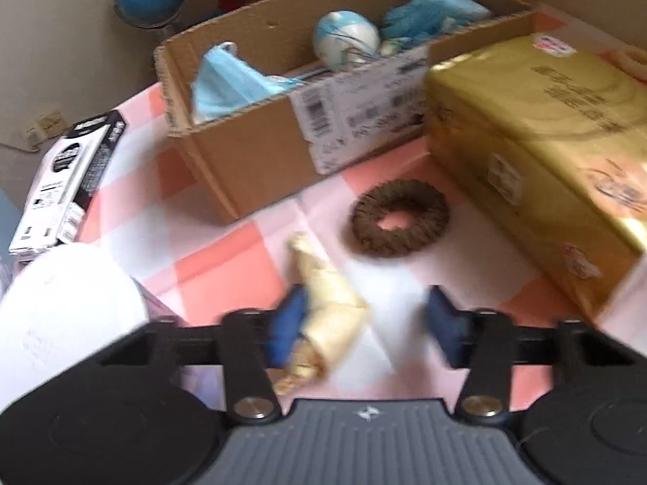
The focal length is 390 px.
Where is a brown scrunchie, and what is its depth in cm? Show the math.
Location: (414, 196)
Opposite edges: (354, 235), (445, 199)
Size in pixels = sqrt((445 - 354)^2 + (235 - 199)^2) = 98 px
Actual size: about 4.8 cm
Depth = focal length * actual size / size in pixels = 390 * 4.8 / 98 = 19.1 cm
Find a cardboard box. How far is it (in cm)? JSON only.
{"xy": [252, 158], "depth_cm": 18.6}
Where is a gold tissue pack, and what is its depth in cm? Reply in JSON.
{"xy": [570, 154], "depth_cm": 13.2}
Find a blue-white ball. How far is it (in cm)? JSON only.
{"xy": [345, 41], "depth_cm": 24.9}
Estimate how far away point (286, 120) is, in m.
0.179
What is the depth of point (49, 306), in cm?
11.0
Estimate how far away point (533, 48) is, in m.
0.182
